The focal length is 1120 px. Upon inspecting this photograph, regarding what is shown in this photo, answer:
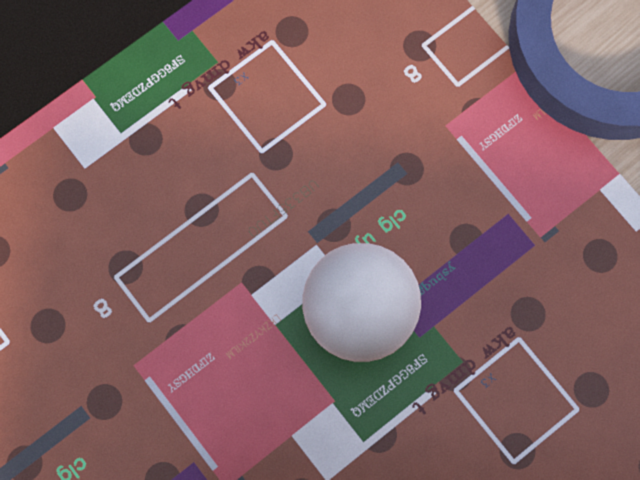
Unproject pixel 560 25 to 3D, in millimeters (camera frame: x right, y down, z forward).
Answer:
(129, -115, 599)

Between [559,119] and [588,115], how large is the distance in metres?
0.022

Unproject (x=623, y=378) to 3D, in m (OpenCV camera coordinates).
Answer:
(0.151, 0.069, 0.558)

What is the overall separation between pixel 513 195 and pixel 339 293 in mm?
122

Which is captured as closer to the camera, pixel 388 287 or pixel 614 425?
pixel 388 287

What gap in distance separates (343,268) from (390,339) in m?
0.039

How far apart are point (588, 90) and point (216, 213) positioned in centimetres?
19.9

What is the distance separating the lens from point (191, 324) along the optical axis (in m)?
0.563

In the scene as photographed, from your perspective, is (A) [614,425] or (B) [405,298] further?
(A) [614,425]

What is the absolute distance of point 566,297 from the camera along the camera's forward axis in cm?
56.7

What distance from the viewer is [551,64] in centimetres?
56.8

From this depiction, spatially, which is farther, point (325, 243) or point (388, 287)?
point (325, 243)

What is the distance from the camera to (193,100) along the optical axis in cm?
58.8

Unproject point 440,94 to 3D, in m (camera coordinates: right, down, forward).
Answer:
(0.063, -0.076, 0.589)

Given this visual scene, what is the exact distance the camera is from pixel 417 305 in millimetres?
525

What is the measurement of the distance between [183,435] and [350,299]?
0.376 ft

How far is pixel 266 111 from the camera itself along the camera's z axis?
0.587 m

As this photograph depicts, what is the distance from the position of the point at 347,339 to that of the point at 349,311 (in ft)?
0.047

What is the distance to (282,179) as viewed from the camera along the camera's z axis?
22.81 inches

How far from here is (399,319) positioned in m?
0.515

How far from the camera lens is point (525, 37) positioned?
0.571 m
